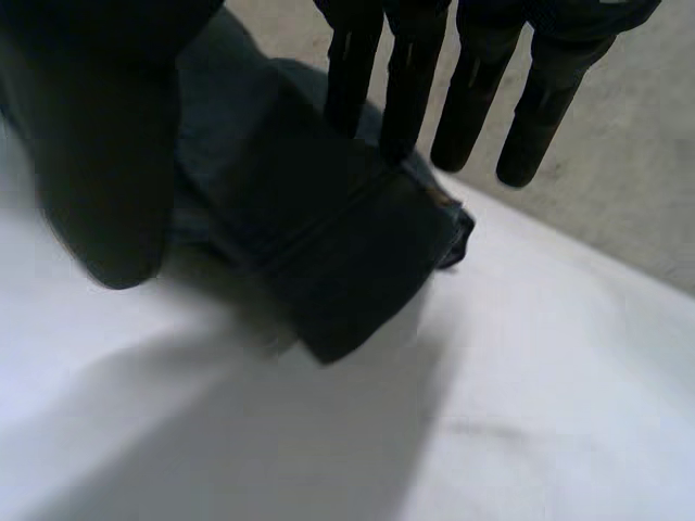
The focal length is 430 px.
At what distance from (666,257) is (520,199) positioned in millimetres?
197

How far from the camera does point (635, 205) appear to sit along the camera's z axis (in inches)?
21.82

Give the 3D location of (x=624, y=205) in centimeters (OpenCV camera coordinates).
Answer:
(37.1, -6.8, 55.9)

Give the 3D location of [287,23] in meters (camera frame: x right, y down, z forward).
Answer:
(-0.092, -0.381, 0.693)

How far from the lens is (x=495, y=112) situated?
58.5 cm

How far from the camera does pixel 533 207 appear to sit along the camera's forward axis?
60.2 centimetres

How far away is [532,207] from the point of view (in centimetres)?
60.2

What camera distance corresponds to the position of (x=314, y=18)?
66.9 cm

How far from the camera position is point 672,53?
0.497m

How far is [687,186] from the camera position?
52.5 centimetres

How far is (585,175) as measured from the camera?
56.7 centimetres

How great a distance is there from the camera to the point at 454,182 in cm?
61.8

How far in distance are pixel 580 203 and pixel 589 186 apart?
0.082 feet

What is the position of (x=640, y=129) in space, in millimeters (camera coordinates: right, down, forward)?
(371, -159, 529)

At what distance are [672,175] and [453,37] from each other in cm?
33.1

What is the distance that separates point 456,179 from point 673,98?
0.891ft

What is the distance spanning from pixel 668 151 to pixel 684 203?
69 mm
